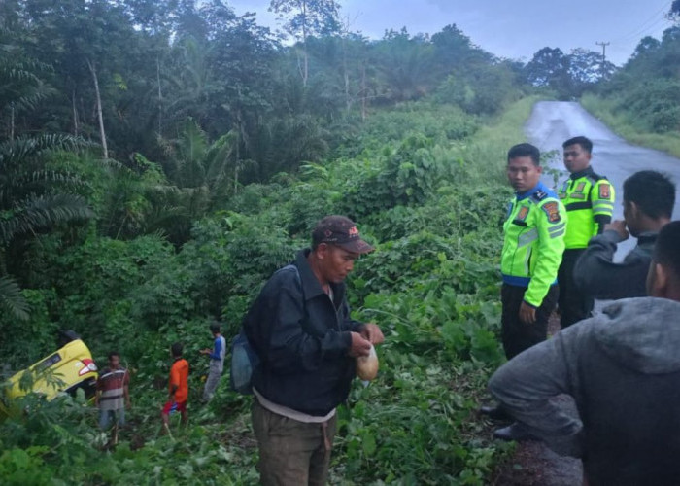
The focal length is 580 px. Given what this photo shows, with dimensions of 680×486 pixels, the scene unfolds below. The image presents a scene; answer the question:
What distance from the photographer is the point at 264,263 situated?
9555 millimetres

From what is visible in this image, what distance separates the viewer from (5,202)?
12.5m

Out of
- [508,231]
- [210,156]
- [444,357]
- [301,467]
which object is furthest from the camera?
[210,156]

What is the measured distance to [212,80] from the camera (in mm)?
23094

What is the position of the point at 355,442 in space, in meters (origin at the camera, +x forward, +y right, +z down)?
(3.94, 0.10, 1.35)

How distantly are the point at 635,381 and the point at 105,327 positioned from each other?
11.0 metres

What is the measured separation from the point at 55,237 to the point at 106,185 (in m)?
2.25

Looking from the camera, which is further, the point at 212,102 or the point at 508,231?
the point at 212,102

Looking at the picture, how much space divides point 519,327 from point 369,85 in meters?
35.3

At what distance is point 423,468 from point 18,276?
12590 mm

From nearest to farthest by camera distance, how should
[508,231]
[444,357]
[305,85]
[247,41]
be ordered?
[508,231]
[444,357]
[247,41]
[305,85]

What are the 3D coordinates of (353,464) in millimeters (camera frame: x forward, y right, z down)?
(3777, 85, 1428)

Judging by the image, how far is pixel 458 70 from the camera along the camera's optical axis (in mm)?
42219

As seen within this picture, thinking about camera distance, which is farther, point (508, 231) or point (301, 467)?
point (508, 231)

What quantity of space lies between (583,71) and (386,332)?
60.5m

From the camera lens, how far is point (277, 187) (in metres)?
18.4

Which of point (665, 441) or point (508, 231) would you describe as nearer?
point (665, 441)

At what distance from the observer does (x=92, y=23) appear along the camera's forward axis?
61.4ft

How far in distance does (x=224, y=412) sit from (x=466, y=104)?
31755 mm

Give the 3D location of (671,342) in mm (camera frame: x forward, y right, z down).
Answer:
(1604, 910, 273)

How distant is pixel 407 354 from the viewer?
538cm

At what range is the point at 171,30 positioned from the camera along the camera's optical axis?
33.0 meters

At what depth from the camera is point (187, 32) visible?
3575cm
